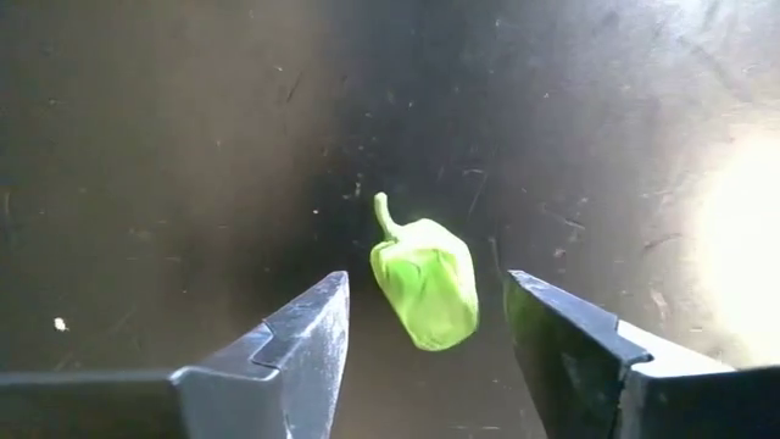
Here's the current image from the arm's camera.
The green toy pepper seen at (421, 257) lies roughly 0.009 m from the fingertips.
